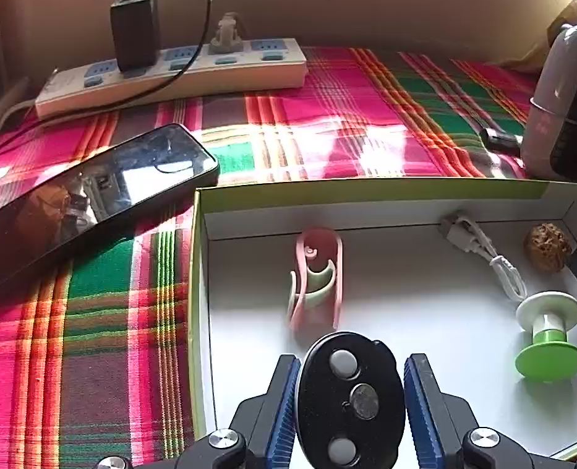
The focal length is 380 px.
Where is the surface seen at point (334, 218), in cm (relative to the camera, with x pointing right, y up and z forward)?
(2.4, 0.8, 19.5)

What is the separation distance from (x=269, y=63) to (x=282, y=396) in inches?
11.32

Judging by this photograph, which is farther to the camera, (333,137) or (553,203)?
(333,137)

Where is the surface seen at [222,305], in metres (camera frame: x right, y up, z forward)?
(-0.030, -0.032, 0.171)

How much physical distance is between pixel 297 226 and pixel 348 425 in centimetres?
11.4

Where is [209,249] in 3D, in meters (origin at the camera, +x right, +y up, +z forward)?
(-0.040, -0.007, 0.192)

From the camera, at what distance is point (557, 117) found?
21.0cm

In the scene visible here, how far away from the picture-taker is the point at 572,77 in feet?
0.622

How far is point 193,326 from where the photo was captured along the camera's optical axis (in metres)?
0.129

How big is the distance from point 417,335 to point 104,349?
0.144 metres

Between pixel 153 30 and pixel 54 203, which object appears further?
pixel 153 30

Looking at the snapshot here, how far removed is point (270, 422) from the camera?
8.3 cm

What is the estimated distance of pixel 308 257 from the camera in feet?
0.557

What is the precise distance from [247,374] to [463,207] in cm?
14.7

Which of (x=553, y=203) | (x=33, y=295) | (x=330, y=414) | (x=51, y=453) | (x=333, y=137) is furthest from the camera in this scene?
(x=333, y=137)

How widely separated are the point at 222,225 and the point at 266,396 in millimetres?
109

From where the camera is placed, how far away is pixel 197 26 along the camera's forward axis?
42.0cm

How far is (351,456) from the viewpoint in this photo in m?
0.094

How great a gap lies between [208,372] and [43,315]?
0.101 meters

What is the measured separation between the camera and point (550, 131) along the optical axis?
0.220 m

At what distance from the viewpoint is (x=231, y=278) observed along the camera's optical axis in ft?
0.593

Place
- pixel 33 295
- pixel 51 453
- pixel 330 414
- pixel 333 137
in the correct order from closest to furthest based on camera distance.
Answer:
1. pixel 330 414
2. pixel 51 453
3. pixel 33 295
4. pixel 333 137

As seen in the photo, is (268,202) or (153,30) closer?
(268,202)
